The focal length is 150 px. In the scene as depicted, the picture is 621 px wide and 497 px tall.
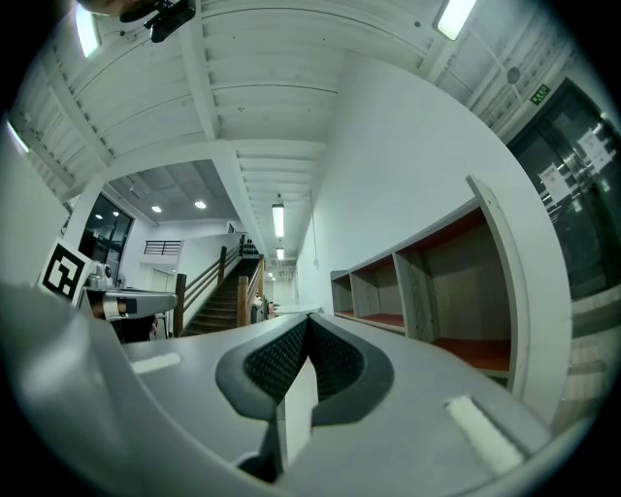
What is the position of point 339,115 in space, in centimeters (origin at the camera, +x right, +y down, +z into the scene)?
(25.5, -114.2, 104.1)

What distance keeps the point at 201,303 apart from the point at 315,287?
3.153 meters

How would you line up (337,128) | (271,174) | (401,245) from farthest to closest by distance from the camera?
1. (271,174)
2. (337,128)
3. (401,245)

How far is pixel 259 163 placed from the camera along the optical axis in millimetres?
1824

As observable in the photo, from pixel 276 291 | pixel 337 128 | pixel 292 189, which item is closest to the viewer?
pixel 337 128

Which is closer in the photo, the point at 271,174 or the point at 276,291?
the point at 271,174

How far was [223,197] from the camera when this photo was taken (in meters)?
6.340

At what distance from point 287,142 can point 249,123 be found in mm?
495

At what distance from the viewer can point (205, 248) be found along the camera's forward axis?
3.598m

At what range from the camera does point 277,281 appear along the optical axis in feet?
22.864

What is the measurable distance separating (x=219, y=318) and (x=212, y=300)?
920 mm

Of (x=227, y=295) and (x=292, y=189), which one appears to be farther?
(x=227, y=295)

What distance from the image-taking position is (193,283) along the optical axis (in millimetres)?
2861

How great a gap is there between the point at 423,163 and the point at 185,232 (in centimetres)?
935.0

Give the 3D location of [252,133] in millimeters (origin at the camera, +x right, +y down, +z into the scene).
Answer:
(-634, -1228, 1329)

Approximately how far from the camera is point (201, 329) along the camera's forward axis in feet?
7.512

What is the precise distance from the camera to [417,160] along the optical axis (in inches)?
15.51

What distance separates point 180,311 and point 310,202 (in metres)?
3.290

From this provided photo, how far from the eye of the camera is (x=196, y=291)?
9.838 ft

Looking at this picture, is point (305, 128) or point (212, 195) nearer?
point (305, 128)

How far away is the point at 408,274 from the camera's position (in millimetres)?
359

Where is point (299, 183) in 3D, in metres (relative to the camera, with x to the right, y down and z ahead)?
(-0.178, -0.988, 2.272)

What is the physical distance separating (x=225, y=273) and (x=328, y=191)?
4867mm
